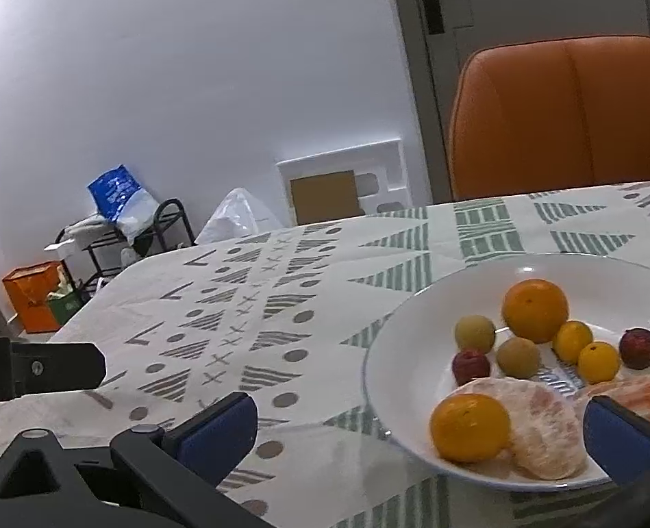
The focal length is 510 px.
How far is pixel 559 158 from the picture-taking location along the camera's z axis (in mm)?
735

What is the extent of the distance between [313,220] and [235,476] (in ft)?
5.326

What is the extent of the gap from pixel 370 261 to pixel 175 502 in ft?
1.391

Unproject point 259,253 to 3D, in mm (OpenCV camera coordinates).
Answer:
(-75, -13, 588)

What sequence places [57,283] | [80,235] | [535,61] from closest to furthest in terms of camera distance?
[535,61]
[80,235]
[57,283]

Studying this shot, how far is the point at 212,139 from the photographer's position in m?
1.904

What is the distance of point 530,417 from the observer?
0.766ft

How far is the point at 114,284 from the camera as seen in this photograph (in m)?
0.647

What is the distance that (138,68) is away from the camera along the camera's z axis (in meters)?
1.837

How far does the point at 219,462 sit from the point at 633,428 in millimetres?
96

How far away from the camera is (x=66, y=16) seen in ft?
5.874

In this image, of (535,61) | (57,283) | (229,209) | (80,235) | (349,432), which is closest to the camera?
(349,432)

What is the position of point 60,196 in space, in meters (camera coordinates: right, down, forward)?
(-1.268, -0.315, 2.185)

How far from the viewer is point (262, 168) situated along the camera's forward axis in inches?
75.07

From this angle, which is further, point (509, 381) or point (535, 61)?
point (535, 61)

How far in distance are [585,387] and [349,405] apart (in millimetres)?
144

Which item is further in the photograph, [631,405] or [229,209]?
[229,209]

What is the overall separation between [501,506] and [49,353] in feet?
0.693

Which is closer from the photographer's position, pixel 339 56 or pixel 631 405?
pixel 631 405

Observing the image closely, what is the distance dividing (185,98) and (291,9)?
53.1 cm

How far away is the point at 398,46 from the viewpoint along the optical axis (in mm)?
1596

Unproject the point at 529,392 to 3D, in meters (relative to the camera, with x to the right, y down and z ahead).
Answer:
(0.105, 0.068, 0.246)

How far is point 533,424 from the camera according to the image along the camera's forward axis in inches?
9.05
